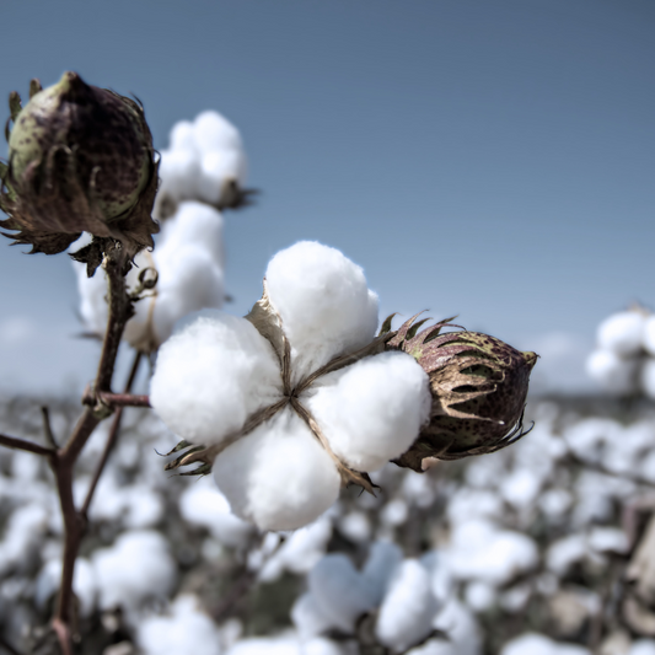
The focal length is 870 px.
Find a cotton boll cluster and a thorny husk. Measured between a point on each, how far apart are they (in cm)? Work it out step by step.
Cotton boll cluster: pixel (302, 417), depth ≈ 20.4 cm
Thorny husk: pixel (466, 391), depth ≈ 20.4 cm
Difference in the image plane ≈ 3.9 cm
Depth difference = 20.4 - 20.4 = 0.0 cm
Straight-line distance = √(difference in the image plane² + depth difference²) = √(3.9² + 0.0²) = 3.9 cm
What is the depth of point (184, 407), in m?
0.187
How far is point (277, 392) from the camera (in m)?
0.207
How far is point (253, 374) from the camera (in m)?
0.198
